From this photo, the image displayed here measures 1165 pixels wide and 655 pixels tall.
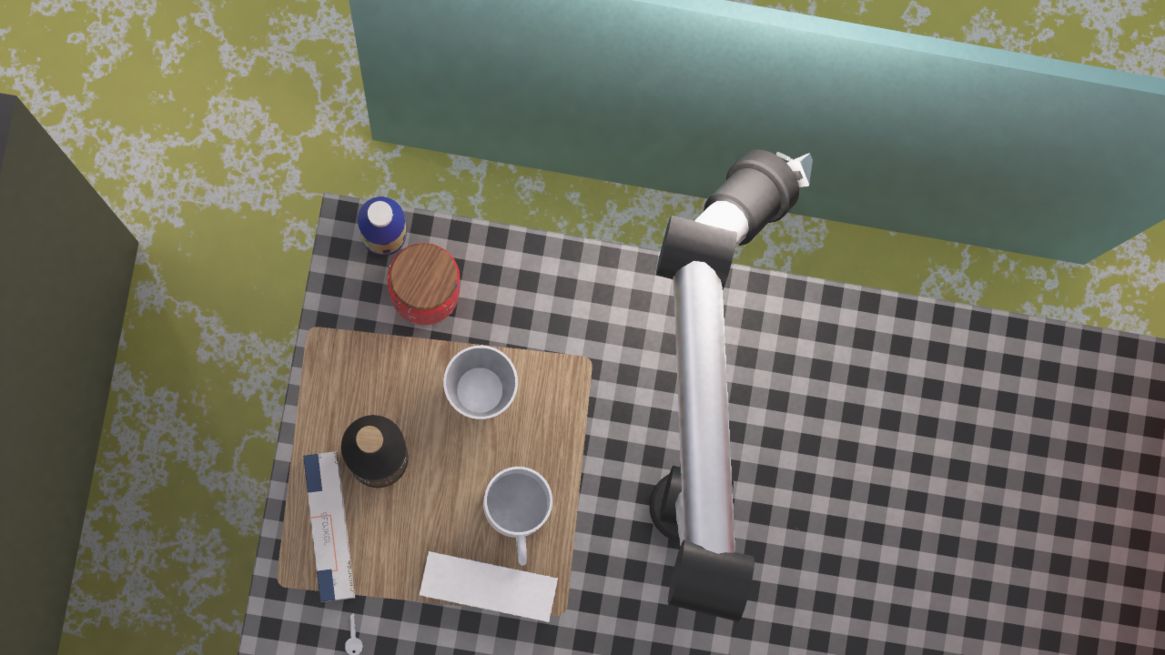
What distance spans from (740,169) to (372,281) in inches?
22.04

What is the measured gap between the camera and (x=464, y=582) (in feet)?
9.08

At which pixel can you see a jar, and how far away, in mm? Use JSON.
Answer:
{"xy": [423, 283], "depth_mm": 2720}

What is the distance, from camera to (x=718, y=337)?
94.55 inches

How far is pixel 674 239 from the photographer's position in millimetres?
2427

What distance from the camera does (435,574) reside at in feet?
9.08

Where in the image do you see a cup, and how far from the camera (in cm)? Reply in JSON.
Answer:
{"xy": [481, 382], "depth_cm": 283.1}

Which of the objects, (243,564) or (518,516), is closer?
(518,516)

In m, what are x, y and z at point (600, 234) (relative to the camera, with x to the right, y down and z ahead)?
(0.030, -0.155, 3.691)

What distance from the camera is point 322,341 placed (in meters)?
2.83

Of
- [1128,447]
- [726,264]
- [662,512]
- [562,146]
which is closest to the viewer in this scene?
[726,264]

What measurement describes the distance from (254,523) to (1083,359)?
141.0 cm

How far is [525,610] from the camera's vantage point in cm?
276.7

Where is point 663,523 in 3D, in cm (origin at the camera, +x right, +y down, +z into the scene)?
(10.1, 24.7, 279.0)

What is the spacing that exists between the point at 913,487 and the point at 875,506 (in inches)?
2.20

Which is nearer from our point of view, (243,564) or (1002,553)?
(1002,553)

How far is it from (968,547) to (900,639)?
14.9 centimetres

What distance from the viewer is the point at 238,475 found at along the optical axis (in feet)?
11.83

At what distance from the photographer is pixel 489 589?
2768 millimetres
